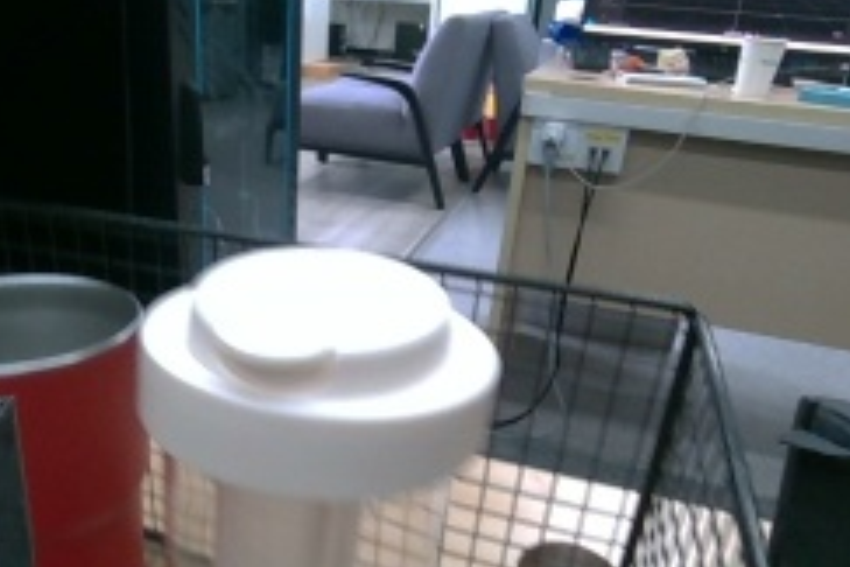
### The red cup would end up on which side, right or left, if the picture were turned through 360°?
left

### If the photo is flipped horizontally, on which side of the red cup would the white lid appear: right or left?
left

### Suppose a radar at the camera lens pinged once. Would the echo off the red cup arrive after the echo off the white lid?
yes

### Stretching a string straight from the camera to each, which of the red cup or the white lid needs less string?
the white lid

